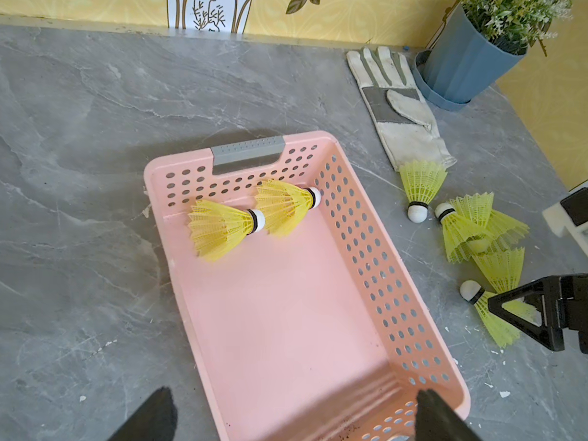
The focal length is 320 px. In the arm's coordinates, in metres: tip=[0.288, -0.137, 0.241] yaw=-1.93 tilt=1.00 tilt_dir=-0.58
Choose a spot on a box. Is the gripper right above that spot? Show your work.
Box: pixel (297, 316)
Spot straight below the gripper: (218, 409)
Offset right in the picture ≈ 0.087 m
Offset up in the picture ≈ 0.085 m
Picture right, in the arm's axes = (cos(yaw), sin(yaw)) = (cos(-1.93), sin(-1.93)) = (-0.352, -0.936)
Picture up, in the arm's axes = (-sin(yaw), cos(yaw)) = (0.936, -0.352)
Move = offset right * picture right + offset up * picture up = 0.087 * (-0.352, -0.936) + 0.085 * (0.936, -0.352) = (0.049, -0.111) m
New position = tip + move = (0.288, -0.137) + (0.049, -0.111) = (0.337, -0.248) m
Length of the move = sqrt(0.049^2 + (-0.111)^2) = 0.121 m
Lined up (within 0.02 m)? 0.121 >= 0.02, so no
